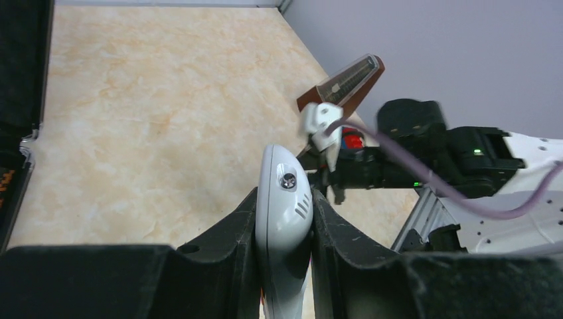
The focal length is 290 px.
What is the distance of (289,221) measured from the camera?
94 mm

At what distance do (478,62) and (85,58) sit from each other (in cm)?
81.3

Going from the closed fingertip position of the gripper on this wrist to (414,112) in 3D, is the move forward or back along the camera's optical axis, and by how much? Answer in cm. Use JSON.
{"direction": "forward", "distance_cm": 15.8}

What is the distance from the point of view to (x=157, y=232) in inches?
15.16

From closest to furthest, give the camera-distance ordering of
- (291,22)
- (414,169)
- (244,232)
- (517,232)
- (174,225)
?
(244,232)
(414,169)
(174,225)
(517,232)
(291,22)

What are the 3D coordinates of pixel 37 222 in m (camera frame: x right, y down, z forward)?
(-0.279, 0.071, 0.318)

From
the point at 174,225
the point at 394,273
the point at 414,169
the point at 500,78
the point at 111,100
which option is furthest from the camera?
the point at 500,78

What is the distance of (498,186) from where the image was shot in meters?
0.33

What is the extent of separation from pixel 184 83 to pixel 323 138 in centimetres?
33.2

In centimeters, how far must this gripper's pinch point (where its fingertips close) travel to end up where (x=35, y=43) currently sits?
30.1

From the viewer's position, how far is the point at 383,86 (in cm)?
83.3

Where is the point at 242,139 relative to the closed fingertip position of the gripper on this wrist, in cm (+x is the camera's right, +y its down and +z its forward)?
(-8.3, -5.7, 39.6)

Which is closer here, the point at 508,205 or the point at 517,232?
the point at 517,232

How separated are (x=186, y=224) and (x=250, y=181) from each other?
139 mm

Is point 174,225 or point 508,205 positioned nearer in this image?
point 174,225

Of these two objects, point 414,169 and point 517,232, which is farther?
point 517,232

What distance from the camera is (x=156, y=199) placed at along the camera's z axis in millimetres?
404

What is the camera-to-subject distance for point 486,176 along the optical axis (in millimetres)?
324

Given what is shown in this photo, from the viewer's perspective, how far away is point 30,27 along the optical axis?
0.26 meters

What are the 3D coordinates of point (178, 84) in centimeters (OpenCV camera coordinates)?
(-19.6, -13.8, 52.3)

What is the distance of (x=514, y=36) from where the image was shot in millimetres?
625

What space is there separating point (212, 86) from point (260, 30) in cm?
28.6

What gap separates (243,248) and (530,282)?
60 millimetres

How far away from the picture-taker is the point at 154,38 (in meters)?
0.54

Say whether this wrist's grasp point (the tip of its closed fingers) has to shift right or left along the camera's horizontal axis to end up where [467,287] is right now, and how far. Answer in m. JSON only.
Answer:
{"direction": "right", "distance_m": 0.020}

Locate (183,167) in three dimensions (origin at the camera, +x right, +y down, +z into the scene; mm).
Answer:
(-162, 13, 451)

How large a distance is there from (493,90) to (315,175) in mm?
595
